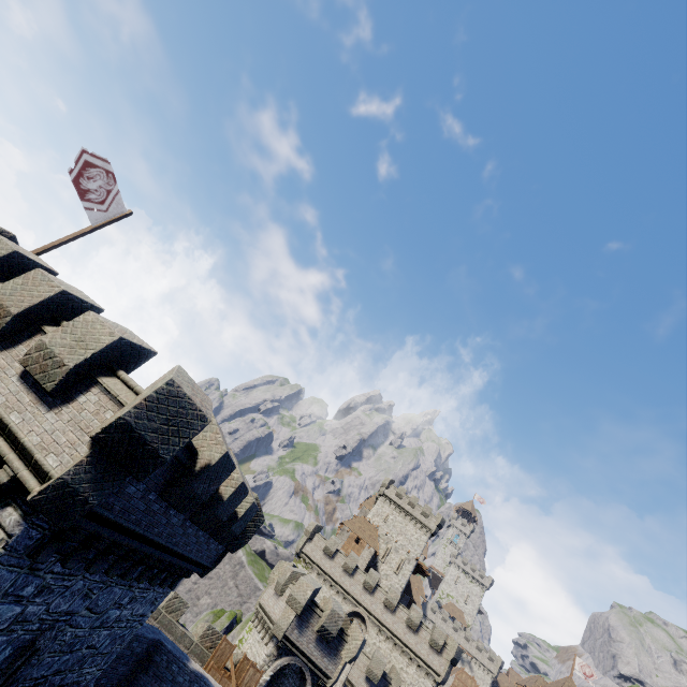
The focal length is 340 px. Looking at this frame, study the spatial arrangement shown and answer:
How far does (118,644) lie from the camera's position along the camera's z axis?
12.1 metres

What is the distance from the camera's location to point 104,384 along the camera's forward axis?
7746mm

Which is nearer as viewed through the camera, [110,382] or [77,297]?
[110,382]

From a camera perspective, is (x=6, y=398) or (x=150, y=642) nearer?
(x=6, y=398)

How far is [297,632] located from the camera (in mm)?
23562

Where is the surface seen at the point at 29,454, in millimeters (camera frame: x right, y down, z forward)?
(-6188, 2190, 6770)

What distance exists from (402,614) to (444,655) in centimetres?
564

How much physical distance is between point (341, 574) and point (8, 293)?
148 ft

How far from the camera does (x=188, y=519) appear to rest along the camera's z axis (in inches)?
416

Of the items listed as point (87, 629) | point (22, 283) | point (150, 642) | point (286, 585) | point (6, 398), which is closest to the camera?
point (6, 398)

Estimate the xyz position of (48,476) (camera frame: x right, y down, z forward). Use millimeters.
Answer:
(-5599, 2519, 6527)

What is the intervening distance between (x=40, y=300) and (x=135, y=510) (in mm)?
5753

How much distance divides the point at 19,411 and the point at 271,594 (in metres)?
27.0

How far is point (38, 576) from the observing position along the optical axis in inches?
286

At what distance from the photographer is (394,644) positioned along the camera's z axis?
38375 millimetres

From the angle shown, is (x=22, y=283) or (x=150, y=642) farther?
(x=150, y=642)

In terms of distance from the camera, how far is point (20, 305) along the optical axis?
849 cm

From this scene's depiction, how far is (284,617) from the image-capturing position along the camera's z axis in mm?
23656

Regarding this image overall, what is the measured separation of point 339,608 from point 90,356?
26656mm

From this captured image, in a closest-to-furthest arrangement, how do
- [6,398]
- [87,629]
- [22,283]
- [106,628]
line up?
1. [6,398]
2. [22,283]
3. [87,629]
4. [106,628]

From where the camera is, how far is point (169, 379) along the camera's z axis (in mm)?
7410

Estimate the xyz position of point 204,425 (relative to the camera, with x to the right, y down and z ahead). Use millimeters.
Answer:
(-3136, 1853, 7750)

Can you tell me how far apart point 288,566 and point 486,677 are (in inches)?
3338
